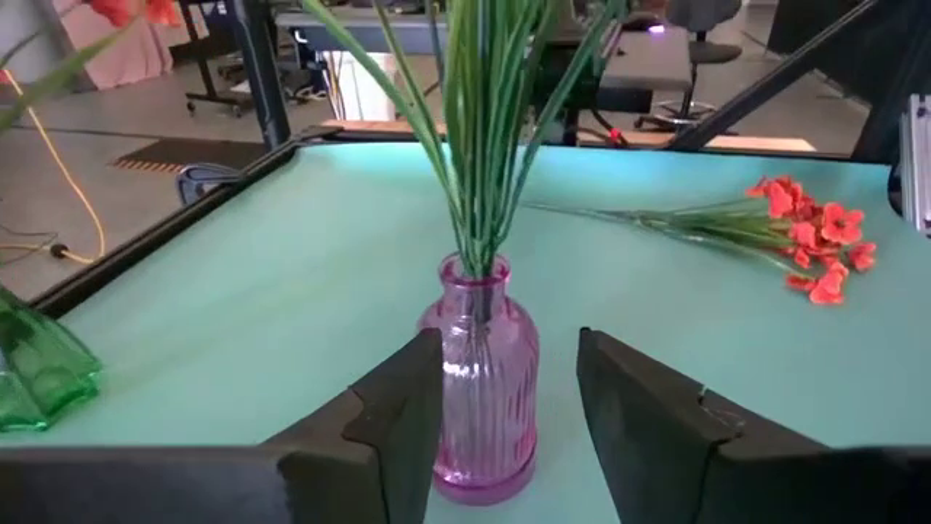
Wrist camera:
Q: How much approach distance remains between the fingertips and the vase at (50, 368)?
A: I'd say 6.1 inches.
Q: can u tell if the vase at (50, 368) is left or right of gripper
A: Left, that's it.
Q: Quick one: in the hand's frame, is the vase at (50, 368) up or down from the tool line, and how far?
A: It's 4.1 inches down in the gripper's frame.
